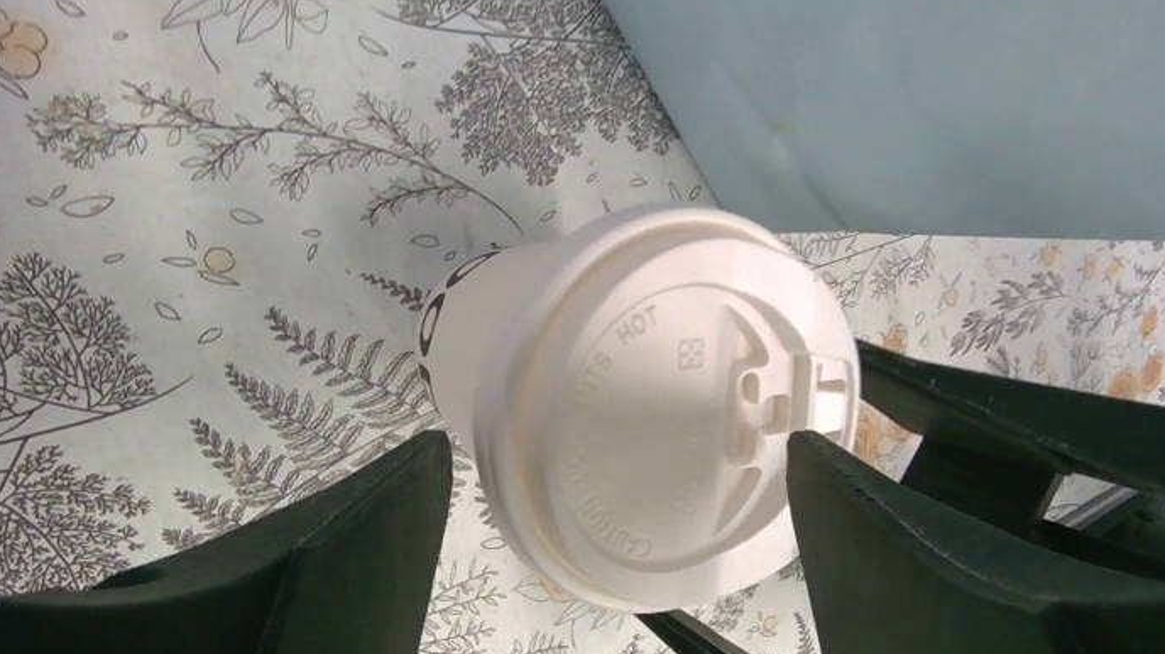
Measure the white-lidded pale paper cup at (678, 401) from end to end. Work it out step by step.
Actual size ≈ 8.5 cm
Opposite edges: (478, 466), (855, 345)
Size in the image = √((855 - 478)² + (466 - 345)²) = 396 px
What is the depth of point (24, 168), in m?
0.178
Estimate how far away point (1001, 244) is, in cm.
39.1
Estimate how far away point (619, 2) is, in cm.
24.2
